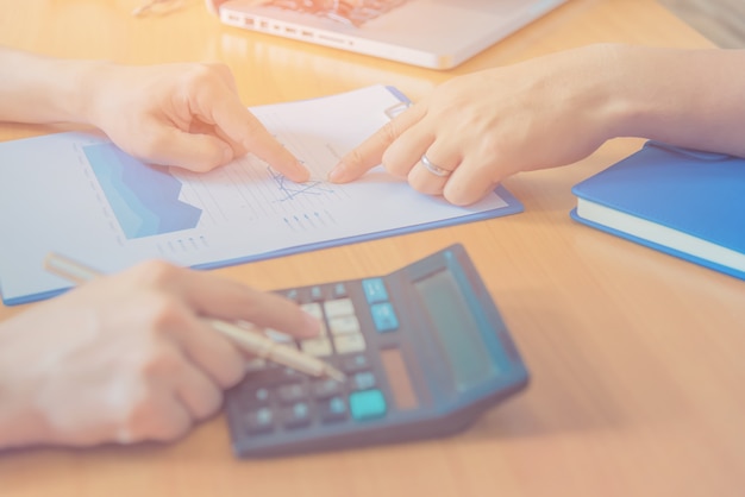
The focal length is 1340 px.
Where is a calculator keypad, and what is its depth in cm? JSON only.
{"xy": [333, 345], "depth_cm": 62.4}
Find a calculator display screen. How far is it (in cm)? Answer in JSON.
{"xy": [456, 329], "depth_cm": 62.5}
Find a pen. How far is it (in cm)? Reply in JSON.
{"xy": [223, 327], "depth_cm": 60.2}
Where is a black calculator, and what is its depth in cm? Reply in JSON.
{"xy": [386, 363], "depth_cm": 62.0}
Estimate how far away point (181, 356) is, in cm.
58.3
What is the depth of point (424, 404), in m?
0.59
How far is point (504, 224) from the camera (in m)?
0.76
